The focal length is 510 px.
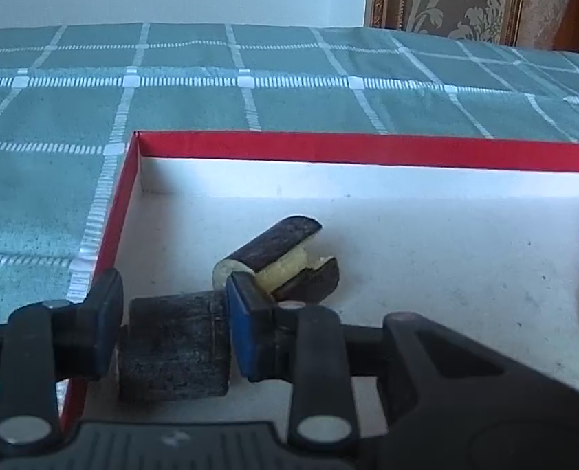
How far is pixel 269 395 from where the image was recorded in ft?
0.556

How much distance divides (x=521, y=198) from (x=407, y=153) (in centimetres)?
8.5

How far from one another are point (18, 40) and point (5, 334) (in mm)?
479

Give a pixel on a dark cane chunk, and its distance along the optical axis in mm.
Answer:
(175, 358), 142 mm

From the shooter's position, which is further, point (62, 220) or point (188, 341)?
point (62, 220)

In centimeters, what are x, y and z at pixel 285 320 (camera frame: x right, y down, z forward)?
(-0.1, 1.8, 10.6)

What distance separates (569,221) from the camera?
0.278 metres

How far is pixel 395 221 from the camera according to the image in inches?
10.12

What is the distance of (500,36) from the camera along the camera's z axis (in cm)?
93.2

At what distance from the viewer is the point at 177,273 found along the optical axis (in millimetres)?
211

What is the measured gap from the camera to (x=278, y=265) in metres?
0.174

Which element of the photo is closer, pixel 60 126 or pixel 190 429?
pixel 190 429

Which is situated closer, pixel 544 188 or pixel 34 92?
pixel 544 188

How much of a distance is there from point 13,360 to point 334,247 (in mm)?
176

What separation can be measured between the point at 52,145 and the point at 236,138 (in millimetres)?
124

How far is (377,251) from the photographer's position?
0.779 ft

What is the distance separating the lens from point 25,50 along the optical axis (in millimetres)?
421

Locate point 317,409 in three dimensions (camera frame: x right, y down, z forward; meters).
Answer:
(0.005, 0.026, 0.073)
